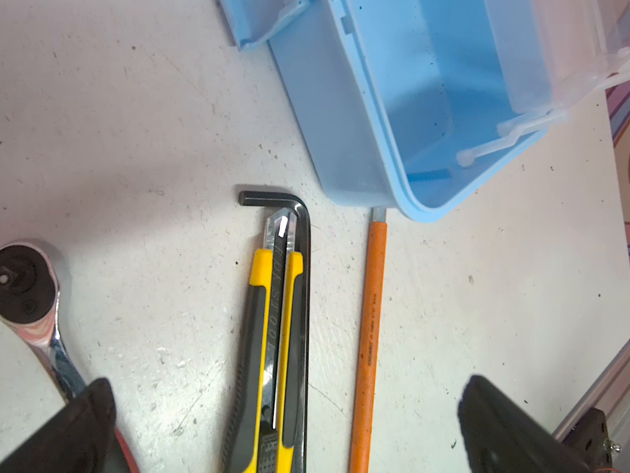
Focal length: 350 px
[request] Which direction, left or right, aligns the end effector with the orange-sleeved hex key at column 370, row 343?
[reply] I'd say right.
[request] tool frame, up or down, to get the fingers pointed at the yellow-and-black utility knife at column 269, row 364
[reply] It's down.
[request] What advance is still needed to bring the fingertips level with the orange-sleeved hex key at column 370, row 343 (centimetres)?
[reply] 10.5 cm or so.
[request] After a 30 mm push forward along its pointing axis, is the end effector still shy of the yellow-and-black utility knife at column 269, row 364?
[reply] yes
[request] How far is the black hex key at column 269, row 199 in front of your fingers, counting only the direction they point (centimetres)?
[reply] 11.7 cm along the approach axis.
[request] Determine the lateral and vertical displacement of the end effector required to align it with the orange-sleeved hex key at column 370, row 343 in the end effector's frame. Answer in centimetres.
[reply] Move the gripper 5.8 cm right and 9.4 cm down.
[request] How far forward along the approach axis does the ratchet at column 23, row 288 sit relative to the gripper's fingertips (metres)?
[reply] 0.048 m more.
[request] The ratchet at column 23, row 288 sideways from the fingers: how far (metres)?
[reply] 0.101 m left, roughly.
